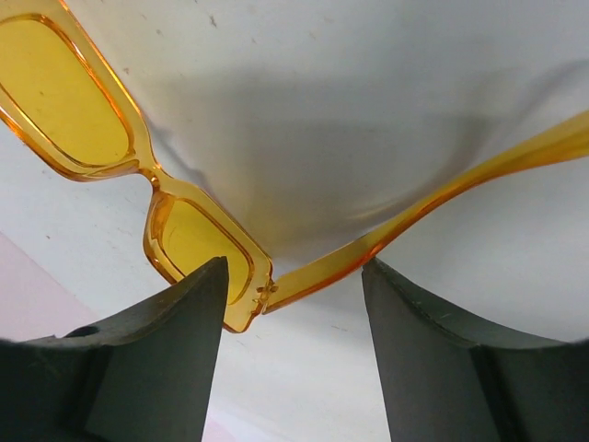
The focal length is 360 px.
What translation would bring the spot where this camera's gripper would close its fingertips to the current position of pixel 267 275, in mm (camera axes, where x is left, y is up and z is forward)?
(13, -8, 19)

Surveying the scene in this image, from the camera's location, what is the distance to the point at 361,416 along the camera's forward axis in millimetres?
296

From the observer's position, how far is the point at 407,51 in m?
0.09

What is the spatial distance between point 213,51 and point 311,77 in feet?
0.11

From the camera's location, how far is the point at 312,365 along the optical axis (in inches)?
10.30

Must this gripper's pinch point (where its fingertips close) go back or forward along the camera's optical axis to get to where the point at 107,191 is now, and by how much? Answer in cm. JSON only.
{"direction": "forward", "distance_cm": 6.1}

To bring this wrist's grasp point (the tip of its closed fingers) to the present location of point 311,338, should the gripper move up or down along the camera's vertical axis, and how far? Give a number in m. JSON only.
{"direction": "down", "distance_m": 0.056}

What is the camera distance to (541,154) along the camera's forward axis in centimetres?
8.7

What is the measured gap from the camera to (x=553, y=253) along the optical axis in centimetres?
10.6

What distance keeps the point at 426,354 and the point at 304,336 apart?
0.16 meters

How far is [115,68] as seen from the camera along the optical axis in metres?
0.13

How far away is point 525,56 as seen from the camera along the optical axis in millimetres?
76

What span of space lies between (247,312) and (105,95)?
0.326 ft

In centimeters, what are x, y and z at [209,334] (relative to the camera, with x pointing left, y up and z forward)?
(2.9, -3.6, 11.7)

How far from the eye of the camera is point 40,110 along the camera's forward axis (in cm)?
11.4

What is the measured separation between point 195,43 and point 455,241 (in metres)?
0.10

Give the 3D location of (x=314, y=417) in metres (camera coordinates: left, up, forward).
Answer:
(-0.016, -0.199, 0.366)

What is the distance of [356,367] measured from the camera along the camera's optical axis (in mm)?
231

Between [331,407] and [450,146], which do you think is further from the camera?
[331,407]

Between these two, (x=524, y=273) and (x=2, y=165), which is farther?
(x=2, y=165)

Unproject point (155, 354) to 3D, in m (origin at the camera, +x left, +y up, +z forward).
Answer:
(0.030, -0.027, 0.075)

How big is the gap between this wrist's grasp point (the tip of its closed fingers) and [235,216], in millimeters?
39

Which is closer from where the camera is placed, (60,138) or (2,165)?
(60,138)

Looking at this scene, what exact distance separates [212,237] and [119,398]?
9.2cm

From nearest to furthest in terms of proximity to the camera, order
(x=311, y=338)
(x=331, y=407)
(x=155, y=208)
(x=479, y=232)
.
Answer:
(x=479, y=232)
(x=155, y=208)
(x=311, y=338)
(x=331, y=407)

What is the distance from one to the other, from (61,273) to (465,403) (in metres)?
0.46

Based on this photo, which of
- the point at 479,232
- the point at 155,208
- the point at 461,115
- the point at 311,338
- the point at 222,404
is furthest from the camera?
the point at 222,404
